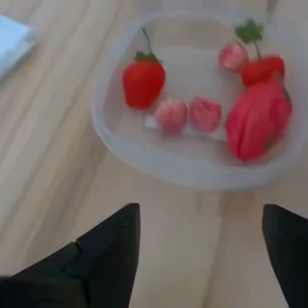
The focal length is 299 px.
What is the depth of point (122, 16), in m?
0.33
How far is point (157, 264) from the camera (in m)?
0.23
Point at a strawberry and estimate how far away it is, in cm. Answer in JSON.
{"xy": [143, 82], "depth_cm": 25.5}
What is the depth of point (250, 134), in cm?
22.6
